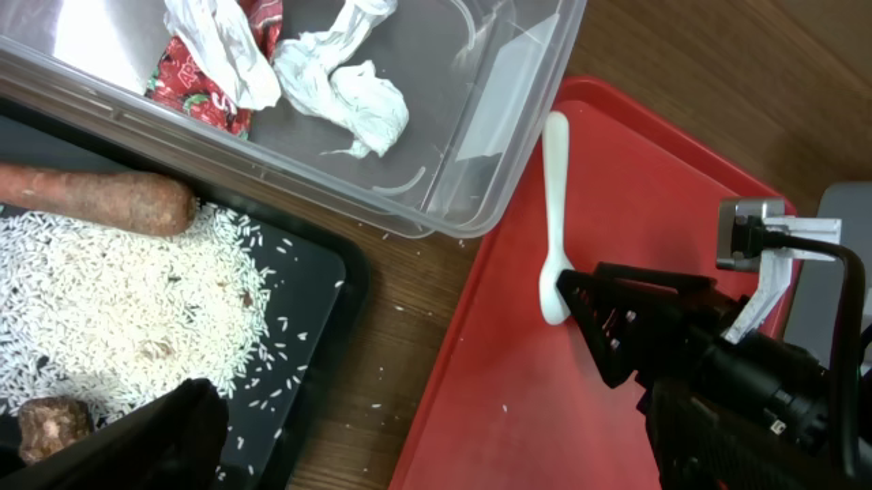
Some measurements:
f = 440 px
Q: fingertips—the black tray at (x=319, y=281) distance? [inches] Number only.
A: 8.0
Q: how far do the fingers have to go forward to get to the red wrapper
[inches] Number only.
A: 7.4
Q: Is the tool tip left of the red wrapper? (yes/no)
A: no
Q: How far above or below the gripper's pointing line is the red wrapper in the wrist camera image? [inches] Number only. Use signs: + is down.
A: -1.7
